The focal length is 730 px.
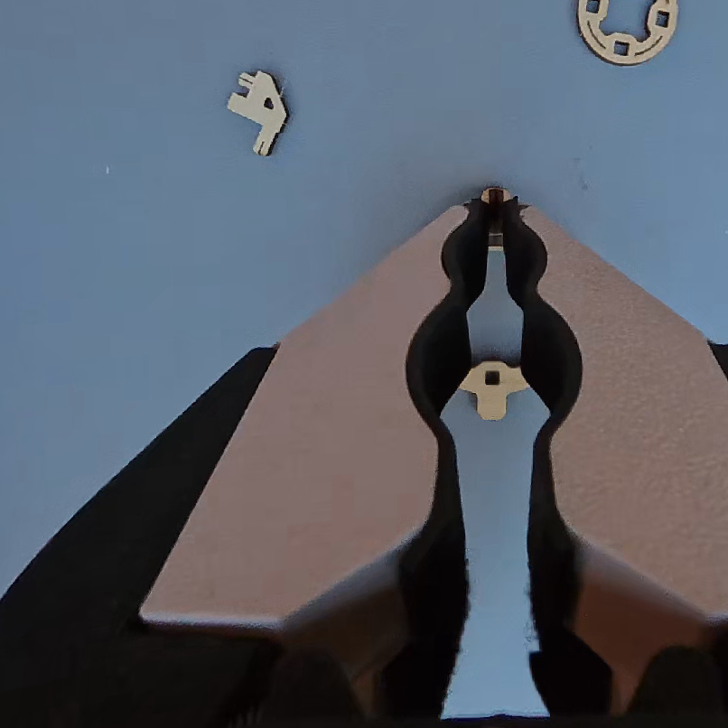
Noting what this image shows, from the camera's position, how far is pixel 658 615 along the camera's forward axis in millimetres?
65

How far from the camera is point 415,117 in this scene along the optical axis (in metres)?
0.155

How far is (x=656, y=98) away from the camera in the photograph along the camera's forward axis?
0.147m

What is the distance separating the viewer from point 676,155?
0.490 feet

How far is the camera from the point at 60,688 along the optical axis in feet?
0.227

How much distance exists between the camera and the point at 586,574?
6.9 centimetres

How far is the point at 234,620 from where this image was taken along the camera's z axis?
0.234ft
